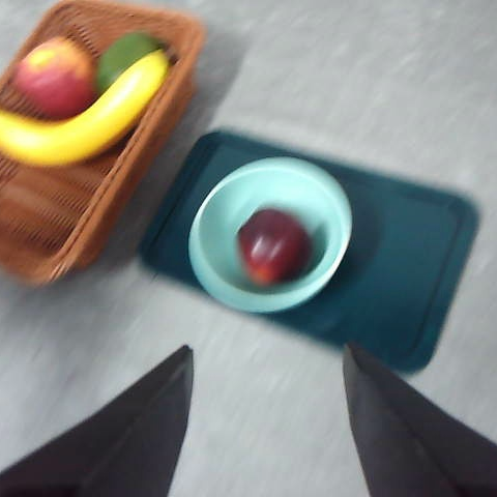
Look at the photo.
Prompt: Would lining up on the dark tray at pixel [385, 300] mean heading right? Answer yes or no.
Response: Yes.

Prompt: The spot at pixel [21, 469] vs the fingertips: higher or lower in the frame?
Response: Lower.

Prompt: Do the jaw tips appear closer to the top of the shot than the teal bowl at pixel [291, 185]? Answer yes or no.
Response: No.

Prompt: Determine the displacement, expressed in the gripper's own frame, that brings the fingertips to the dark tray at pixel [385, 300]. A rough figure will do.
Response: 93 millimeters to the right, 100 millimeters down, 222 millimeters forward.

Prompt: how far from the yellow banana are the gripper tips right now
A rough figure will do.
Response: 402 millimeters.

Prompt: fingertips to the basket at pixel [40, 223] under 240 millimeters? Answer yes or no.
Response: No.

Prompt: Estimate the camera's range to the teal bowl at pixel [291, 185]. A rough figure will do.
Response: 380 millimeters.

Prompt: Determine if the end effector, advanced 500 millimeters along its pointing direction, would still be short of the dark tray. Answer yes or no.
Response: No.

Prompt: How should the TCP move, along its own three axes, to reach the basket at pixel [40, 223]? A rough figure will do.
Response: 221 millimeters to the left, 73 millimeters down, 335 millimeters forward.

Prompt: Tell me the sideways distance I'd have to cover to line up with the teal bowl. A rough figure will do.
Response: 20 millimeters to the right.

